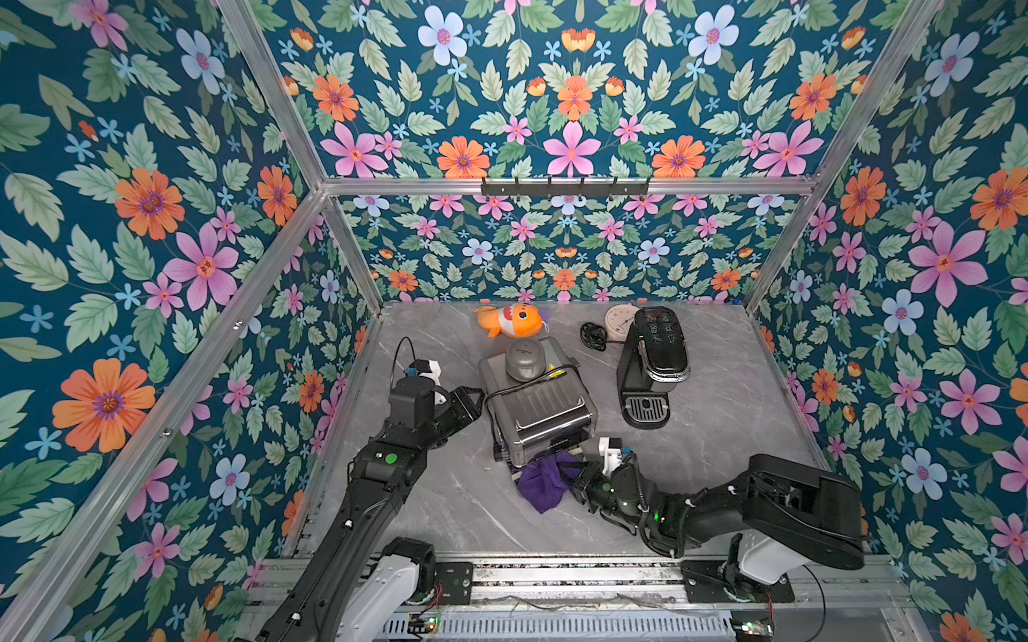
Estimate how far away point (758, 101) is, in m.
0.818
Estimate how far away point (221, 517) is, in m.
0.687
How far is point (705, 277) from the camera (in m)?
1.198
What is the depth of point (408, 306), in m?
1.238
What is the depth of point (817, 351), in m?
0.987
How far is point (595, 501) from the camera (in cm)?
73.2
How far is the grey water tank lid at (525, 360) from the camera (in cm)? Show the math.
Physical size ≈ 8.3 cm
Endpoints: (525, 338), (525, 383)
Size in pixels = 383 - 338 = 45 px
Focal length ≈ 390 px
Depth = focal length × physical size / size in pixels = 390 × 8.3 / 45 = 71.9 cm
